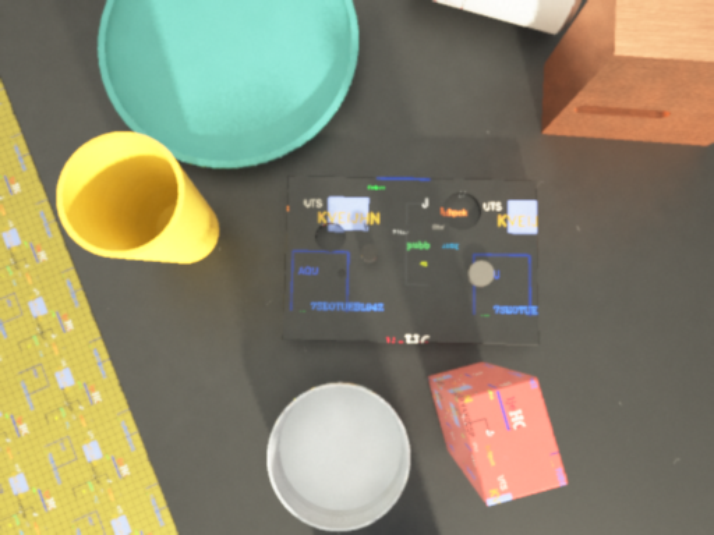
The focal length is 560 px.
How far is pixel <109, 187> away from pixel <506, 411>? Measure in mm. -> Approximately 266 mm.
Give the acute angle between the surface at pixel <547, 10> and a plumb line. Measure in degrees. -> Approximately 19 deg.
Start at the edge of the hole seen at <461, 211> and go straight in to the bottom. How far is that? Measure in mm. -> Approximately 5 mm.
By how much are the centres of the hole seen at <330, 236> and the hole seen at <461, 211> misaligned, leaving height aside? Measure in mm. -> Approximately 96 mm.
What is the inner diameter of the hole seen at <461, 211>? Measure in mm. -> Approximately 27 mm.
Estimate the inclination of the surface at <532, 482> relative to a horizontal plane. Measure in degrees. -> Approximately 0 deg.
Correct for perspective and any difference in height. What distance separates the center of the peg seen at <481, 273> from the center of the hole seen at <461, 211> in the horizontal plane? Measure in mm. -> Approximately 47 mm.
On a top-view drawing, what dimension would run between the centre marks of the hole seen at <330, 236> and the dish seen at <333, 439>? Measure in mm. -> Approximately 148 mm.
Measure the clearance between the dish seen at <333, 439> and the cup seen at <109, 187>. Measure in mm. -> Approximately 120 mm.
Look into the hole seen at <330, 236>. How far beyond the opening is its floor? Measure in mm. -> Approximately 8 mm.
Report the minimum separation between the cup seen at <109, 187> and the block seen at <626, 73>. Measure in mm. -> Approximately 243 mm.
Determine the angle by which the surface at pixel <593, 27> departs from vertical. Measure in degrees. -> Approximately 0 deg.
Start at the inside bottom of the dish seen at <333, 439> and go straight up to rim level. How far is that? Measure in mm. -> Approximately 29 mm.
